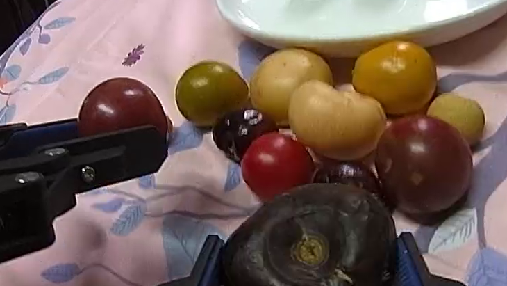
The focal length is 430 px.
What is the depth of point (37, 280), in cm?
19.1
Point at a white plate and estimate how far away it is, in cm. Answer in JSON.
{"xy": [439, 3], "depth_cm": 27.6}
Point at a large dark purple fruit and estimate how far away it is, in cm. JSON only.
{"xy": [312, 261], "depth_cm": 10.7}
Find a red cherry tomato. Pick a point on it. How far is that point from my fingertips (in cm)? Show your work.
Where the fingertips would meet: pixel (316, 255), depth ≈ 12.9 cm
Red cherry tomato: pixel (277, 163), depth ≈ 18.5 cm
Forward = object depth − fingertip depth = 18.5 − 12.9 = 5.6 cm
Right of the fingertips ≈ -1.6 cm
Down from the fingertips ≈ -2.5 cm
Straight-line distance = √(forward² + right² + down²) = √(5.6² + (-1.6)² + (-2.5)²) = 6.3 cm
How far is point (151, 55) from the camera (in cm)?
34.0
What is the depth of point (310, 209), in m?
0.116
